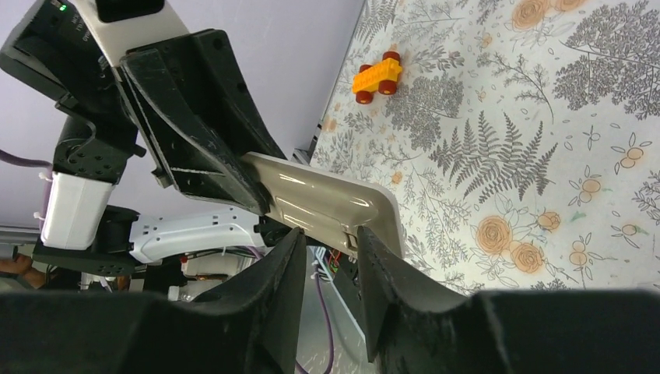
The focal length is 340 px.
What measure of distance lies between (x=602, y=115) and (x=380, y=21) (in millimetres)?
422

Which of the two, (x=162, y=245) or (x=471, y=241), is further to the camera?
(x=162, y=245)

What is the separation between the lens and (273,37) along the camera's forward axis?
0.707m

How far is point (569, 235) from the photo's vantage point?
0.285 meters

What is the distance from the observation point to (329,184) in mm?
175

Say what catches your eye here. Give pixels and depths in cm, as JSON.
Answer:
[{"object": "orange toy car", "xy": [377, 76], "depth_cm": 52.5}]

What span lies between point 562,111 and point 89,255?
591 mm

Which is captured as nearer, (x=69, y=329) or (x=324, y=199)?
(x=69, y=329)

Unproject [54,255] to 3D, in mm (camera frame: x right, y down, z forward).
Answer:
(-365, 84, 435)

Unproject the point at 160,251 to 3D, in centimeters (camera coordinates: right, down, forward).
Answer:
(-26.2, 9.2, 50.9)

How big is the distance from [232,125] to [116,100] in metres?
0.134

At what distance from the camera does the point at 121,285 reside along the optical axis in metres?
0.747

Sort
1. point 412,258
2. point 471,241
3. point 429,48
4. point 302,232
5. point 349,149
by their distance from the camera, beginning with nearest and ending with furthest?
point 302,232
point 471,241
point 412,258
point 429,48
point 349,149

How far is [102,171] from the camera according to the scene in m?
0.339

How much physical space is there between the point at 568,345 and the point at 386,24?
62.9 cm

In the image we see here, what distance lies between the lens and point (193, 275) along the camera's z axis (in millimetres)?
1012

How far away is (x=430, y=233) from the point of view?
16.56 inches

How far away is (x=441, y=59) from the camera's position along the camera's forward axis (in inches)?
17.71
